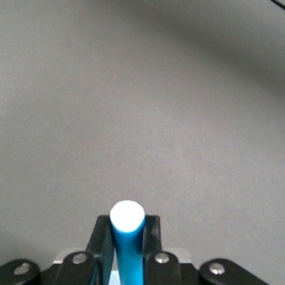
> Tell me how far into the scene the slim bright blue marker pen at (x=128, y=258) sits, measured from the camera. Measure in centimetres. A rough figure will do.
15 centimetres
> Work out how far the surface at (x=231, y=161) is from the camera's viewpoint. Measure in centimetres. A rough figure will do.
36 centimetres
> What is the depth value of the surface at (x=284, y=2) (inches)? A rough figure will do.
17 inches
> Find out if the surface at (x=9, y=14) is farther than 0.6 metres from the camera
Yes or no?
no
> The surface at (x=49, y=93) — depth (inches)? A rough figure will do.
13 inches
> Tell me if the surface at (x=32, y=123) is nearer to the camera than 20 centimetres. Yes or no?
no
